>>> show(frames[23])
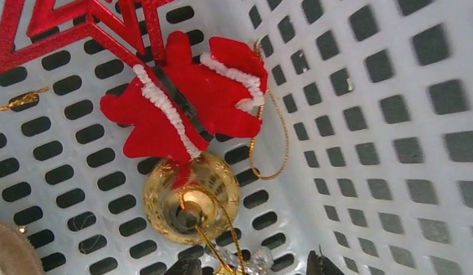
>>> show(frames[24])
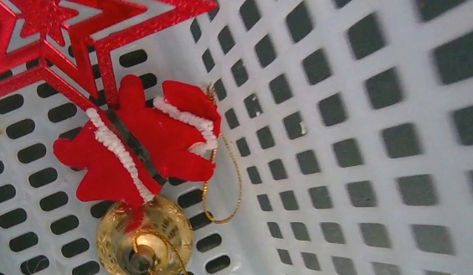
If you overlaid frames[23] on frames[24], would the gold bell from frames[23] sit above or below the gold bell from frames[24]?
Above.
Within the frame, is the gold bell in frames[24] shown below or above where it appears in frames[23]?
Below.
